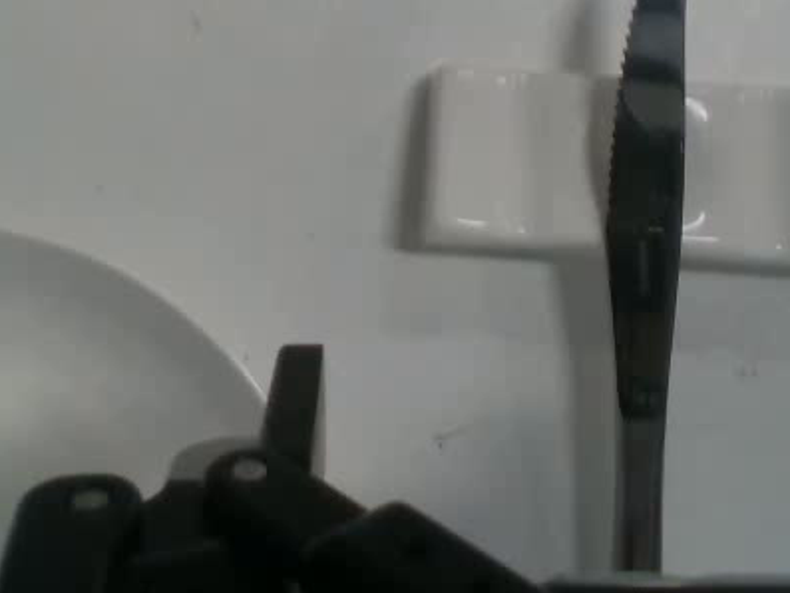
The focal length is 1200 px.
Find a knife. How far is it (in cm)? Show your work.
Location: (647, 150)
Opposite edges: (607, 232), (679, 235)
Apparent size = √((679 − 607)² + (235 − 232)²) = 72 px
Actual size ≈ 1.6 cm
Depth = focal length × actual size ÷ apparent size = 1200 × 1.6 ÷ 72 = 26.7 cm
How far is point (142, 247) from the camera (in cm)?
28.9
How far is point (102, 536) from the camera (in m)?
0.12
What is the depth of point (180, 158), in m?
0.29
